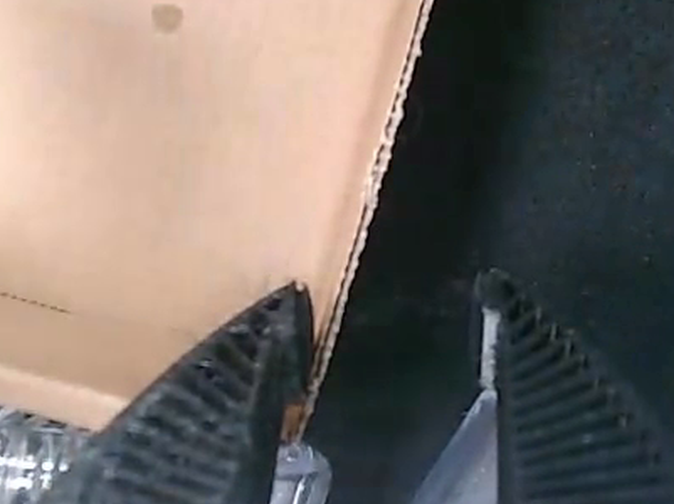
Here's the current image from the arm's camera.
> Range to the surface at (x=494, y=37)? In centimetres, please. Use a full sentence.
Looking through the camera, the surface at (x=494, y=37) is about 17.4 centimetres away.
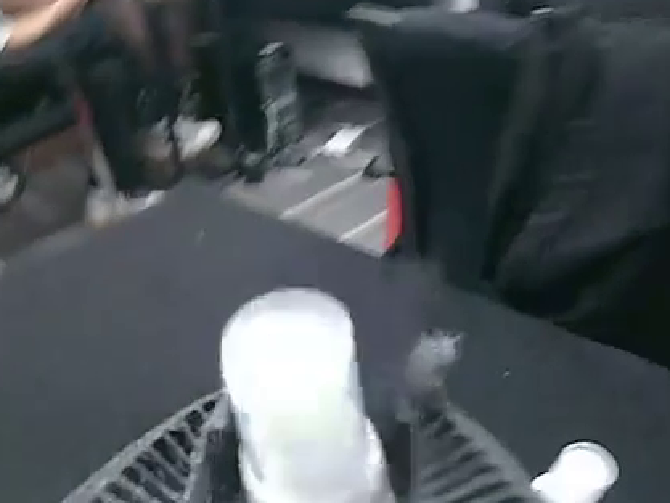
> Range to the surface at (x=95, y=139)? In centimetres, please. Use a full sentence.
Looking through the camera, the surface at (x=95, y=139) is about 205.1 centimetres away.
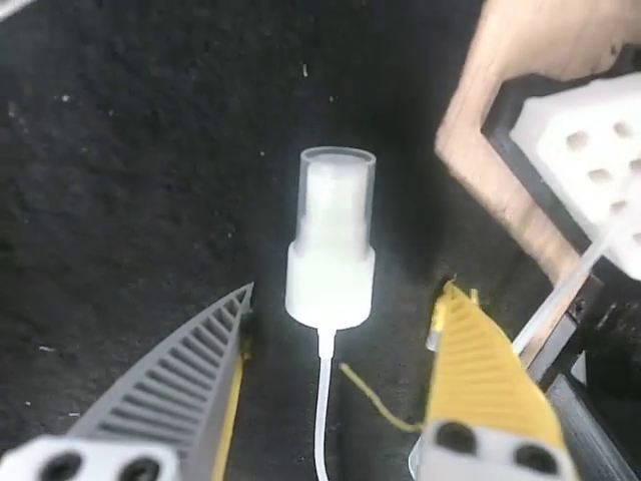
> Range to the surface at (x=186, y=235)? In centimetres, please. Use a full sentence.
Looking through the camera, the surface at (x=186, y=235) is about 13.2 centimetres away.
